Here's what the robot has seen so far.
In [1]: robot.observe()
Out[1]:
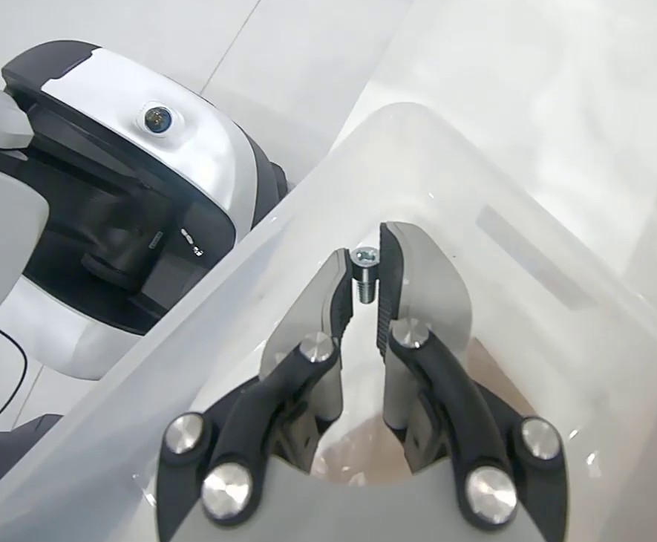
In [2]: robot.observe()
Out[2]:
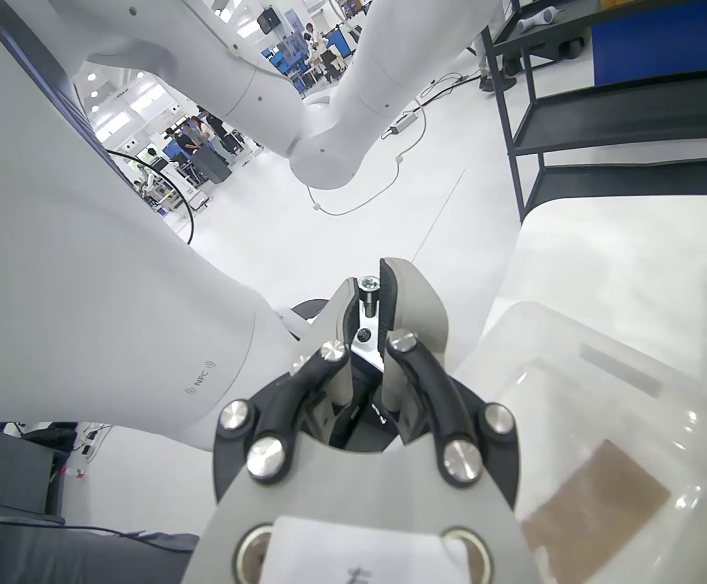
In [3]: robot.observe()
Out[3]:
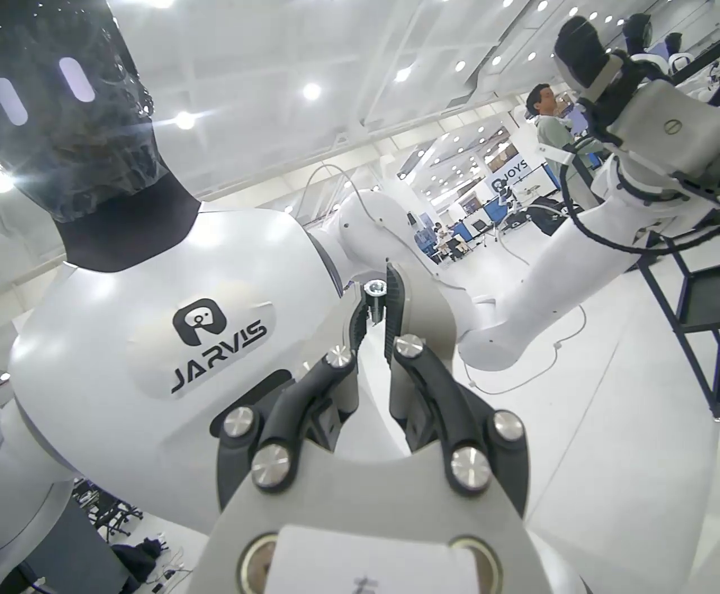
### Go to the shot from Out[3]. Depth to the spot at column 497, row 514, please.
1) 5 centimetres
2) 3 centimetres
1) 5 centimetres

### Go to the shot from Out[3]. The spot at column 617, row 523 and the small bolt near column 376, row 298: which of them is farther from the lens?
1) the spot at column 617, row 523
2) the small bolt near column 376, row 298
1) the spot at column 617, row 523

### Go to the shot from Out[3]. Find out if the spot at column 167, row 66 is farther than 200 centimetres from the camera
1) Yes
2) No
1) Yes

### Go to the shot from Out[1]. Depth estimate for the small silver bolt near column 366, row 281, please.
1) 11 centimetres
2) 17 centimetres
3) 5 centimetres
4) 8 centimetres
1) 11 centimetres

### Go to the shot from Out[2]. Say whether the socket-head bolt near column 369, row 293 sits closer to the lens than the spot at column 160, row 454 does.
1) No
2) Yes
2) Yes

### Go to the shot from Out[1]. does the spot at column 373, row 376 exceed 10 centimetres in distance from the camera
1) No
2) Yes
2) Yes

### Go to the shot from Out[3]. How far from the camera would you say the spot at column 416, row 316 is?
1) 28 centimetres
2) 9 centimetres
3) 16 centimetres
2) 9 centimetres

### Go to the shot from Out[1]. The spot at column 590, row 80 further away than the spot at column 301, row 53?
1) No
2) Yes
1) No

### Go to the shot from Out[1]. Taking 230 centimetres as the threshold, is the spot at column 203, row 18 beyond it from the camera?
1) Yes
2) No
2) No

